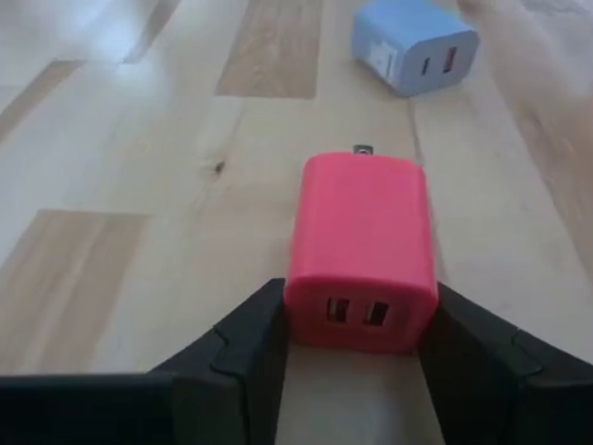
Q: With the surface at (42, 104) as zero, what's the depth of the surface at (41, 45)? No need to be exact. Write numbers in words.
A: four centimetres
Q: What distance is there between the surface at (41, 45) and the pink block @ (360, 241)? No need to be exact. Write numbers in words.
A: twenty-two centimetres
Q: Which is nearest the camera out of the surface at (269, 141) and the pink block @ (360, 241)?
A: the pink block @ (360, 241)
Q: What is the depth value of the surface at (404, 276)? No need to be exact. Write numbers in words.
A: eight centimetres
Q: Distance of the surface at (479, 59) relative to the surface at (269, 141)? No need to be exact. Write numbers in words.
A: thirteen centimetres
